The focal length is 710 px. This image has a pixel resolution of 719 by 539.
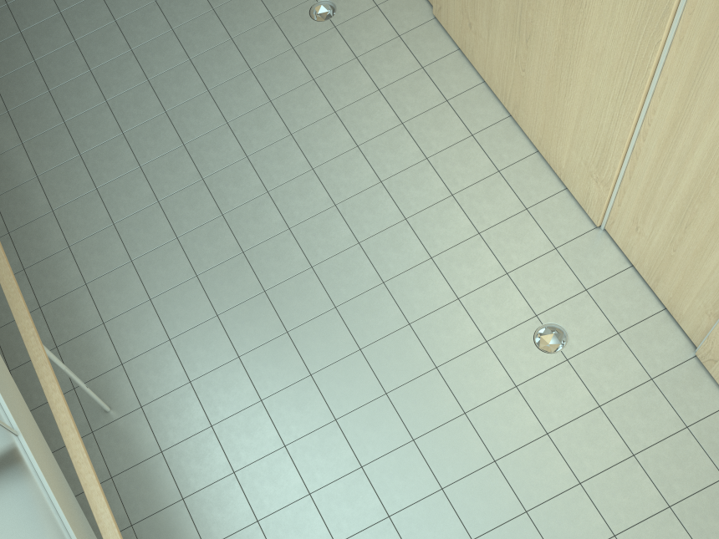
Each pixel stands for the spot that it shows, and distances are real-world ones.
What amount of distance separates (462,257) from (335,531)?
1.81m

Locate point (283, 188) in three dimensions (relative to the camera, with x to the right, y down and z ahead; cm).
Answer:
(-48, -49, 489)

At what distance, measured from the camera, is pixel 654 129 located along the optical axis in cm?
375

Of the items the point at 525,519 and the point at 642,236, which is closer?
the point at 525,519

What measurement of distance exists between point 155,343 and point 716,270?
10.0ft

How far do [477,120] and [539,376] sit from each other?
1.80m

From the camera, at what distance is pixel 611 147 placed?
4.07m

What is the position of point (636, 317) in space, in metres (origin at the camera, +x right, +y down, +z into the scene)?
(1.55, 0.27, 4.13)

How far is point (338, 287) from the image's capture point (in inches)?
175

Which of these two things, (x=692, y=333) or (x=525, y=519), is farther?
(x=692, y=333)

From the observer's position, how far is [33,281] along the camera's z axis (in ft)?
15.4

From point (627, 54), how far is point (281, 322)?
2167 mm

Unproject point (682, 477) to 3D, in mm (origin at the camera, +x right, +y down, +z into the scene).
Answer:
(1683, 1040, 3589)

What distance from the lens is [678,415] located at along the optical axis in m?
3.78

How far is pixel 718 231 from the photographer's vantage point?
354 cm

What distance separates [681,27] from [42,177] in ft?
12.7

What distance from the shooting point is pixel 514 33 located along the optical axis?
4610mm

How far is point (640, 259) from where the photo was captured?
4211 millimetres

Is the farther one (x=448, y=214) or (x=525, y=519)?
(x=448, y=214)

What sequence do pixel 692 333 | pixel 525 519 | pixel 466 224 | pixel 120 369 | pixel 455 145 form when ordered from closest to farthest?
pixel 525 519, pixel 692 333, pixel 120 369, pixel 466 224, pixel 455 145

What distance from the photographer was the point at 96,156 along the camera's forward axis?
5200mm

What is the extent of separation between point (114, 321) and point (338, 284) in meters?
1.40

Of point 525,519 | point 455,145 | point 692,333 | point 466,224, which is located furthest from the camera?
point 455,145
